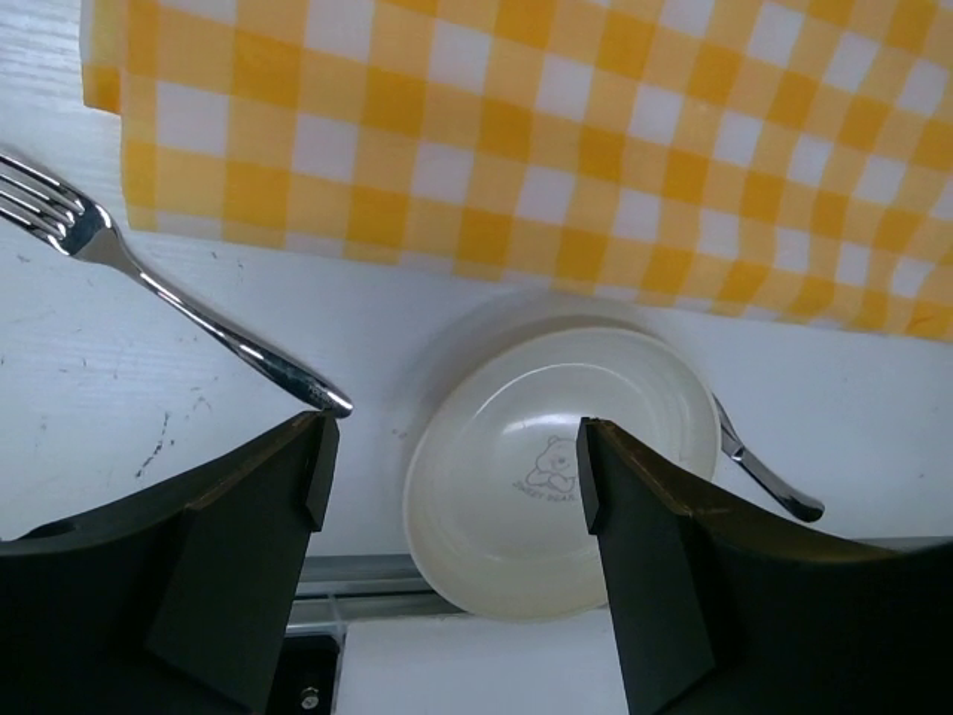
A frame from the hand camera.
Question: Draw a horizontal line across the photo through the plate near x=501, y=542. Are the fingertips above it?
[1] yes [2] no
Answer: 1

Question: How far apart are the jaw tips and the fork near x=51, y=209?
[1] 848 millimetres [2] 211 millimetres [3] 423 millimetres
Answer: 2

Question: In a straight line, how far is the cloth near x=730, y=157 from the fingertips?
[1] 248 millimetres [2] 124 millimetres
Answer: 1

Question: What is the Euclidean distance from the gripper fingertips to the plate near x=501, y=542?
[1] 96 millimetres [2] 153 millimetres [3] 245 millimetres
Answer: 3

